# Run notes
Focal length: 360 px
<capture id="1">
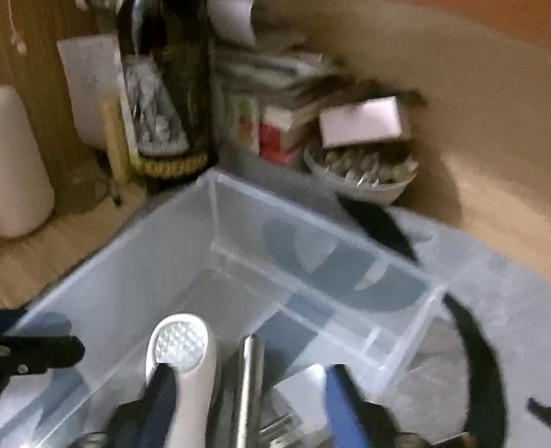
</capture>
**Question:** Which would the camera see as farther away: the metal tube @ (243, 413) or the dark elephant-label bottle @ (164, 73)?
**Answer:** The dark elephant-label bottle

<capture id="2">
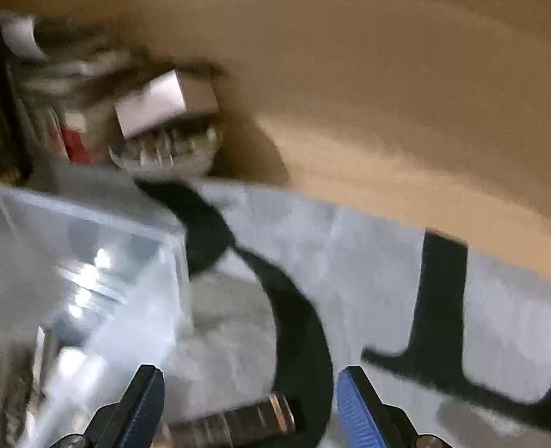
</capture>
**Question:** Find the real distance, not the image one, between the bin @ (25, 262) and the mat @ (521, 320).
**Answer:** 395 mm

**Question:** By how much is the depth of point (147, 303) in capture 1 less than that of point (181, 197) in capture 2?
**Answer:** 81 mm

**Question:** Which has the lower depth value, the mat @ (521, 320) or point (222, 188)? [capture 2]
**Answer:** The mat @ (521, 320)

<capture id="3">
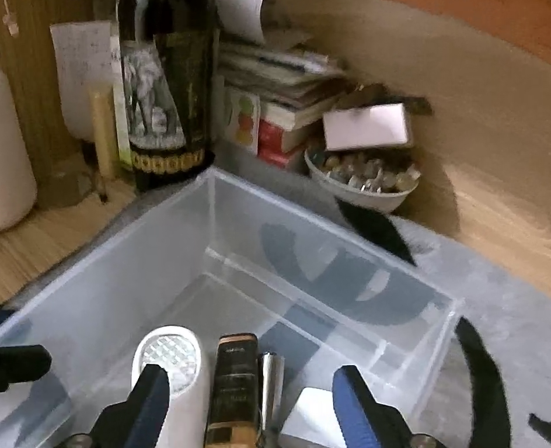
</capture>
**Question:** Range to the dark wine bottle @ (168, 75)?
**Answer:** 233 mm

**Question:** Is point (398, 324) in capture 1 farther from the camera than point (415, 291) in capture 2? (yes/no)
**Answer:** No

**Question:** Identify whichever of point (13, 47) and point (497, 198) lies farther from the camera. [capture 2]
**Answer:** Point (497, 198)

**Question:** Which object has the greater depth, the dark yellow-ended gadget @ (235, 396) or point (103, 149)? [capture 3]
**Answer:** Point (103, 149)

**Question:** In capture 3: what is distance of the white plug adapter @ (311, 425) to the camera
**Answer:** 145 mm

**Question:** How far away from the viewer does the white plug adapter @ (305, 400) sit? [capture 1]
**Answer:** 163 mm

